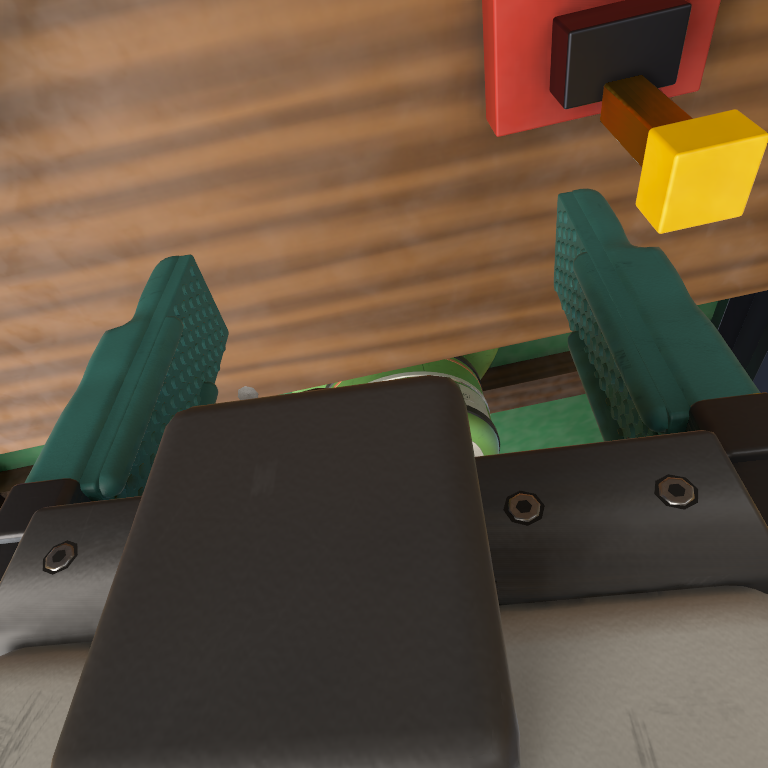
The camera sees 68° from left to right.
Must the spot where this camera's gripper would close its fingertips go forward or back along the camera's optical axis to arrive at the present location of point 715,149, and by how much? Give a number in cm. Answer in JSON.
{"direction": "forward", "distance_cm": 10.5}

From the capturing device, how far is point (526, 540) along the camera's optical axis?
0.066 m

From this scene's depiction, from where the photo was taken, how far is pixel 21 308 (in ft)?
1.562

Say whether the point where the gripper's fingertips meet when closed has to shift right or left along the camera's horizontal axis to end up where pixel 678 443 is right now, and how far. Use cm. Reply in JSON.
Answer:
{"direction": "right", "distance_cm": 3.9}

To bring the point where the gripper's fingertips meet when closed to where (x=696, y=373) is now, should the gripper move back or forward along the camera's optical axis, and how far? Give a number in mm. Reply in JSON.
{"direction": "back", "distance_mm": 64}

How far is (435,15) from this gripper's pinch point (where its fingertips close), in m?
0.285

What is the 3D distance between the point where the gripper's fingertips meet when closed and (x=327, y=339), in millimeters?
396

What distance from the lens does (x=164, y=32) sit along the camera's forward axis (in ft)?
1.128

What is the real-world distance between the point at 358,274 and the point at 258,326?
107mm

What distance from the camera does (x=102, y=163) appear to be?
0.397 meters

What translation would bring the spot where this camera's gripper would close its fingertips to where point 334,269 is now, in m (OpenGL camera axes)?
(-0.041, 0.067, -0.333)

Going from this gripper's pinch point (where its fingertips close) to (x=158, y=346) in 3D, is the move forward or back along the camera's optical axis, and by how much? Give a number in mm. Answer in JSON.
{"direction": "back", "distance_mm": 31}

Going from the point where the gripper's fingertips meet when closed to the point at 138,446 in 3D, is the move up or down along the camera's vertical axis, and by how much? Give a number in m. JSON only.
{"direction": "down", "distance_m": 0.043}

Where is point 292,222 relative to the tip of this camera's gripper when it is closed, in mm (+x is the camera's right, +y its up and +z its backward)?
(-71, 97, -294)

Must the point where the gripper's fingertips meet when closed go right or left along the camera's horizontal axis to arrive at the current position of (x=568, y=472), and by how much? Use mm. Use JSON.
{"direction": "right", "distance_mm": 25}

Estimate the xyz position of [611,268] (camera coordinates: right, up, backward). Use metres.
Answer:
(0.046, 0.024, -0.115)

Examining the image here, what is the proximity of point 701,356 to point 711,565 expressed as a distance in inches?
1.75

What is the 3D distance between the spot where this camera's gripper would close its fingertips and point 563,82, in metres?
0.263

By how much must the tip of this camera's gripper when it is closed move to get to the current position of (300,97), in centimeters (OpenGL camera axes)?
(-5.5, 16.2, -22.6)

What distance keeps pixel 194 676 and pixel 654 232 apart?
55.0 cm
